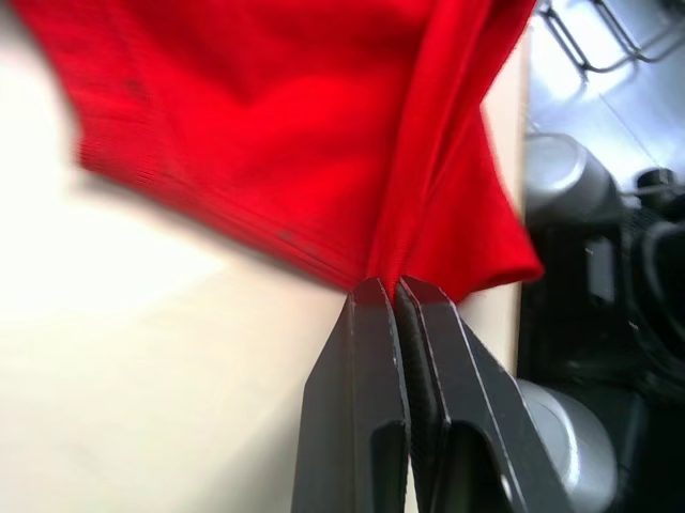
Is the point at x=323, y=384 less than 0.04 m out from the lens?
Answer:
no
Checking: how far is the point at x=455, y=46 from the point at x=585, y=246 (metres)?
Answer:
0.250 m
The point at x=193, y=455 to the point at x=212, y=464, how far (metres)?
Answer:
0.005 m
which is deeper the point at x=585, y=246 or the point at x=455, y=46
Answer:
the point at x=585, y=246
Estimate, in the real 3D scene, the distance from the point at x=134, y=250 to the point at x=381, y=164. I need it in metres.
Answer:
0.069 m
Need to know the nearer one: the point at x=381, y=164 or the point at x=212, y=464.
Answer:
the point at x=212, y=464
